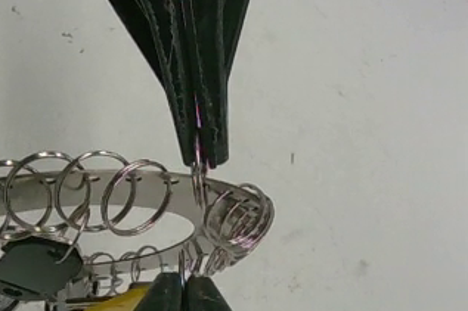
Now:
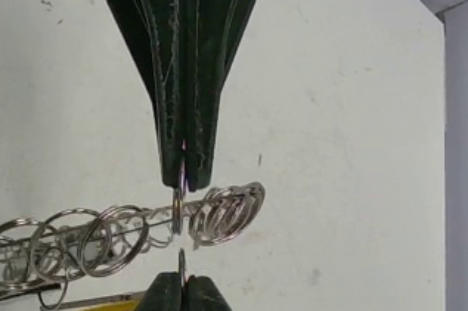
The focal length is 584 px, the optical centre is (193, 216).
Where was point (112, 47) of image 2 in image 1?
[134, 68]
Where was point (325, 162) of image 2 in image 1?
[360, 153]
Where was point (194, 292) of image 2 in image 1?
on the gripper
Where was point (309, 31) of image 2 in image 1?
[328, 27]
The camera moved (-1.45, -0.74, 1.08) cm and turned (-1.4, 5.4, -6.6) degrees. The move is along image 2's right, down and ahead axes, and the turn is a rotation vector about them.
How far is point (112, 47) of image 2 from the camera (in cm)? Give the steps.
Same point in image 1: (134, 68)
Lens distortion: small
With the camera's turn undone = (134, 68) rotated by (1.4, -5.4, 6.6) degrees = (96, 42)
Disparity in x = 96 - 112 = -16 px
Pixels from centre = 96 - 193 = -97 px
Depth = (focal length × move right - pixels from centre × move ahead) / disparity = (584 × (-1.45) - (-97) × 1.08) / (-16) = (-846.8 - (-104.76)) / (-16) = -742.04 / (-16) = 46.4 cm
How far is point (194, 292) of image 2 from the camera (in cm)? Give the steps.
Same point in image 1: it moves with the camera, so can't triangulate
Depth by eye ≈ 12.9 cm
